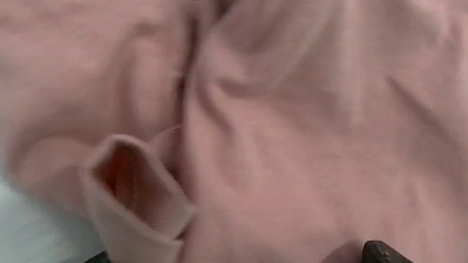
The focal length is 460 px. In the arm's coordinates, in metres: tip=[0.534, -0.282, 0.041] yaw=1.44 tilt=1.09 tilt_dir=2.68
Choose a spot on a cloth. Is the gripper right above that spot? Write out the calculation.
Cloth: pixel (266, 100)
Going straight down, the gripper lands at: (252, 250)
Error right in the image ≈ 0.004 m
Error up in the image ≈ 0.050 m
Image right, in the arm's axes = (cos(yaw), sin(yaw)) = (cos(1.44), sin(1.44)) = (0.130, 0.991)
Image up, in the arm's axes = (-sin(yaw), cos(yaw)) = (-0.991, 0.130)
Move = error right × image right + error up × image up = 0.004 × (0.130, 0.991) + 0.050 × (-0.991, 0.130) = (-0.049, 0.010) m
Goal = tip + move = (0.534, -0.282) + (-0.049, 0.010) = (0.485, -0.272) m
Distance to move = √((-0.049)² + 0.010²) = 0.050 m
Lined up (within 0.02 m)? 0.050 ≥ 0.02, so no
